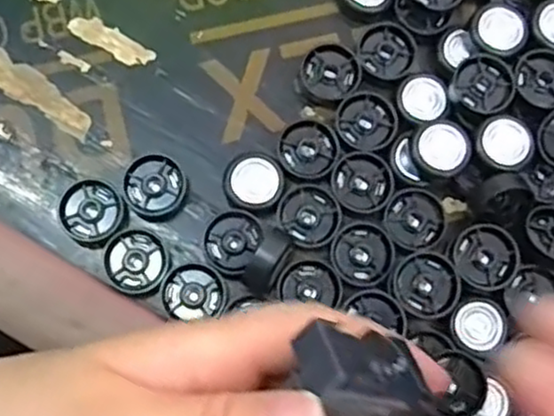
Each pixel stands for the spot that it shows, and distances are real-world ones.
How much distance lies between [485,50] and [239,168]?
0.110 metres

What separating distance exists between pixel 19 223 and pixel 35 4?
3.65 inches

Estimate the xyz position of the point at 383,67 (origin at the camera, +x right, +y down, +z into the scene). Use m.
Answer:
(0.044, -0.058, 0.292)

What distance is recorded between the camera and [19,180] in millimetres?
275

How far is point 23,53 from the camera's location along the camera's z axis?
11.31 inches

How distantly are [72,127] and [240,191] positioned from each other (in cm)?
7.3

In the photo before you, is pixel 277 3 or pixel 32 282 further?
pixel 277 3

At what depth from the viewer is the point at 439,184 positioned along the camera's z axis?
0.286 meters

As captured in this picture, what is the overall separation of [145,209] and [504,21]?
6.34 inches

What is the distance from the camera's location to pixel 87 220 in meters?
0.269

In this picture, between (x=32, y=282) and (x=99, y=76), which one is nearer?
(x=32, y=282)

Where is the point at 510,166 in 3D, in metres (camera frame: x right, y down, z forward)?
(0.090, -0.016, 0.275)

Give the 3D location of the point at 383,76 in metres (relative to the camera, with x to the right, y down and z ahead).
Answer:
(0.044, -0.054, 0.292)

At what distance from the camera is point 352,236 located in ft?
0.903

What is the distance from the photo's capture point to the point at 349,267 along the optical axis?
27.2 cm

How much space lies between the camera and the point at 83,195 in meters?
0.270

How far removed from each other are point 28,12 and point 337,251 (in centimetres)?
16.0

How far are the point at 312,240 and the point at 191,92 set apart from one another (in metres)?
0.080

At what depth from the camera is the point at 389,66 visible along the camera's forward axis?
0.960 ft

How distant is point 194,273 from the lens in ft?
0.887
